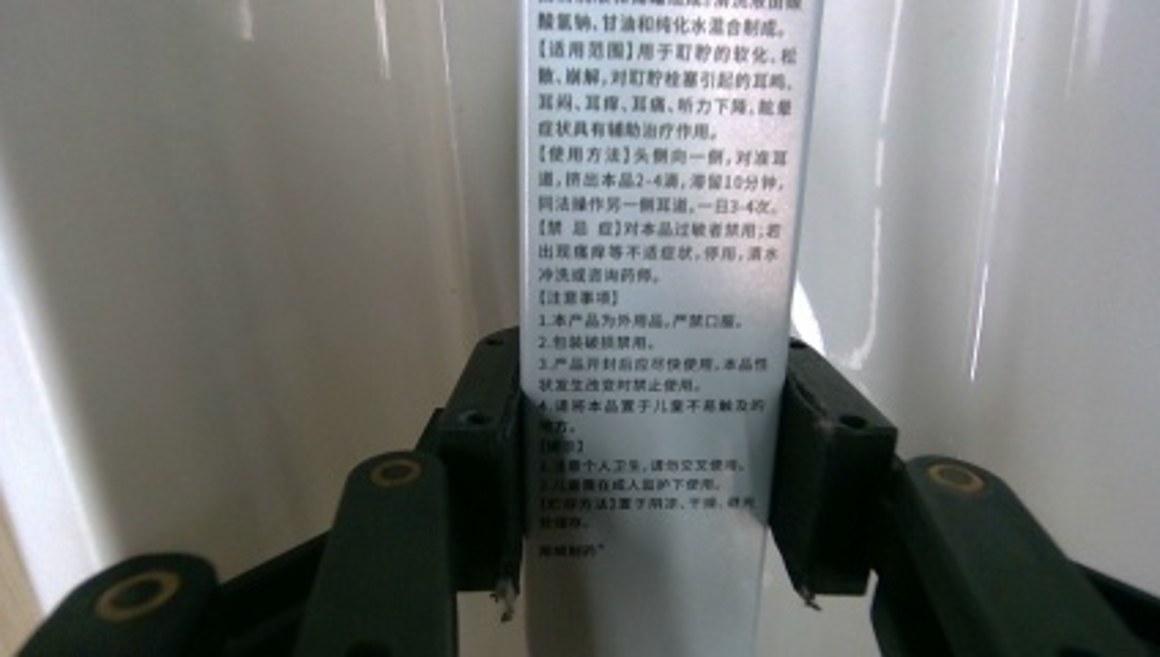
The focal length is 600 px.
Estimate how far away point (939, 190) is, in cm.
17.0
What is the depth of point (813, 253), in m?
0.174
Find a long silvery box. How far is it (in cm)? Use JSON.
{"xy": [666, 88], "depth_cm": 7.4}
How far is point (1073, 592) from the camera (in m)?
0.052
